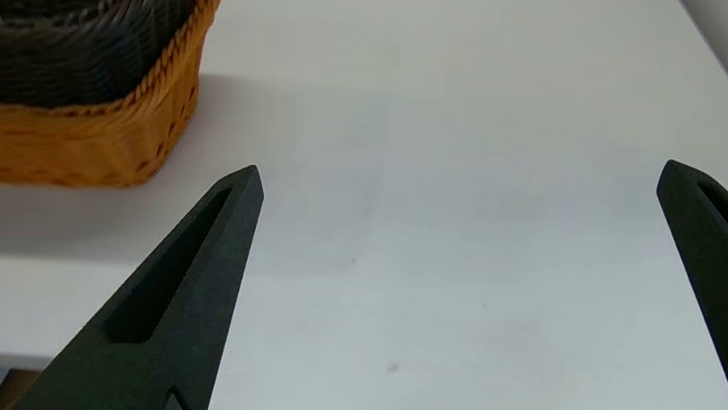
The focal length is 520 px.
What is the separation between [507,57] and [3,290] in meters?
0.444

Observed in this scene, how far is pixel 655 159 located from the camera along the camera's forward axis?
0.396 metres

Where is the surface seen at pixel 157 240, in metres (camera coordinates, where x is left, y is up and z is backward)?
(0.134, -0.023, -0.353)

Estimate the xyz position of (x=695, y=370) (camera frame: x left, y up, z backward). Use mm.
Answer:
(-184, -92, -272)

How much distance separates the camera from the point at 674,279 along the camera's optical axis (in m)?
0.315

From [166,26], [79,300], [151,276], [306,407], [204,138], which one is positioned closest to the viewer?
[151,276]

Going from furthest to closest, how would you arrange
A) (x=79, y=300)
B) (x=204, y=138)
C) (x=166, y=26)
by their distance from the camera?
(x=204, y=138) > (x=166, y=26) > (x=79, y=300)

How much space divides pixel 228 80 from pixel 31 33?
0.198 metres

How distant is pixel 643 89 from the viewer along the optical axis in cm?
46.4

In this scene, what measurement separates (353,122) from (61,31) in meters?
0.212

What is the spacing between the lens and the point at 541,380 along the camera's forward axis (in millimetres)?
273

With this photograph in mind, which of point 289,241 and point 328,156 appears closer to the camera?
point 289,241

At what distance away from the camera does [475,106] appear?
44.9 cm

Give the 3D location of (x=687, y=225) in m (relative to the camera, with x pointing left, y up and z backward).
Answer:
(-0.071, -0.004, -0.108)

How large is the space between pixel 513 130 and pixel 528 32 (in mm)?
174

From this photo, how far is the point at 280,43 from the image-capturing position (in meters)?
0.531

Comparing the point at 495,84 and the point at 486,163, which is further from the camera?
the point at 495,84

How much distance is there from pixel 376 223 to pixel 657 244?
0.193 m

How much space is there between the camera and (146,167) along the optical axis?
38.4 cm

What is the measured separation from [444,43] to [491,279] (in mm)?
293

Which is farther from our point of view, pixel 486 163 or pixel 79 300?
pixel 486 163

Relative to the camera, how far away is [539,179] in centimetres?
38.3

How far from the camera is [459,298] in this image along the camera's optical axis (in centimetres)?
31.2
